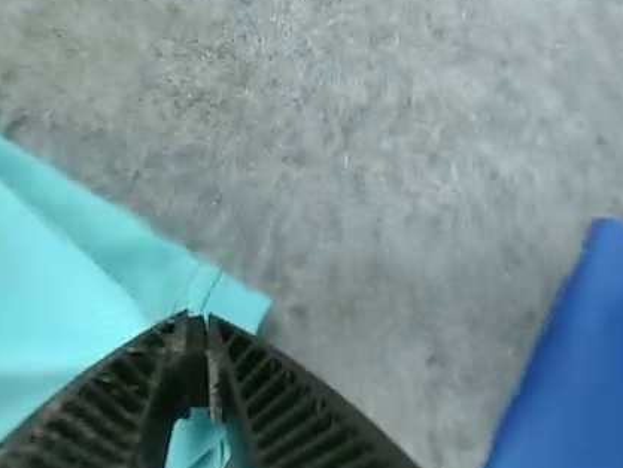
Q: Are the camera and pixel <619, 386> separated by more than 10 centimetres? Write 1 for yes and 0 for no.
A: 1
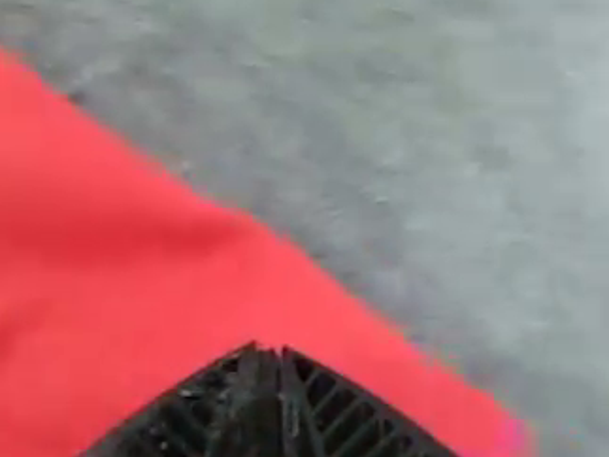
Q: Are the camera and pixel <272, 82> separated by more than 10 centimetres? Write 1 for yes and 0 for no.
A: 1
